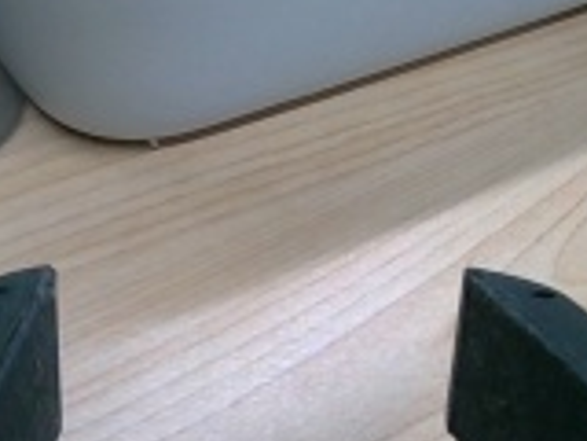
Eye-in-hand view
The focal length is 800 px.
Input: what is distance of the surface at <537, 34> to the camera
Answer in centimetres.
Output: ~24.2 cm
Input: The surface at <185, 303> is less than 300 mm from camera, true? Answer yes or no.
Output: Yes
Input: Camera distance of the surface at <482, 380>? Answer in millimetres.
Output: ~95 mm
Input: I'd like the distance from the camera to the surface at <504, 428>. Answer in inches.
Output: ~3.5 in
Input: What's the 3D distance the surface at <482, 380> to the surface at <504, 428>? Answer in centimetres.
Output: ~0.7 cm
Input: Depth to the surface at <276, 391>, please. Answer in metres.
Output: ~0.139 m
